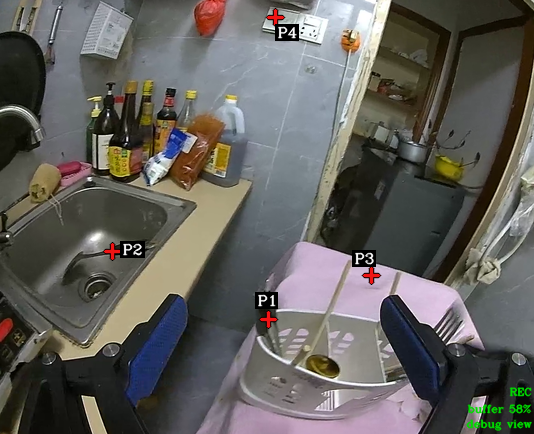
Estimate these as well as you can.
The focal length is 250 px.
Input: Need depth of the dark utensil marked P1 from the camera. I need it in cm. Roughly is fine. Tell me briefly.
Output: It's about 19 cm away.
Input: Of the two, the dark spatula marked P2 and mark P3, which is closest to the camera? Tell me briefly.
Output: Pretty sure it's the dark spatula marked P2.
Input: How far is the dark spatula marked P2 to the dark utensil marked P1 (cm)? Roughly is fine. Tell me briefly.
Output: roughly 38 cm
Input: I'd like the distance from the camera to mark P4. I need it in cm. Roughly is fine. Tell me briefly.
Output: Estimated at 55 cm.
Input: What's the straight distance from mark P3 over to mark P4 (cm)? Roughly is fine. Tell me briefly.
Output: roughly 72 cm
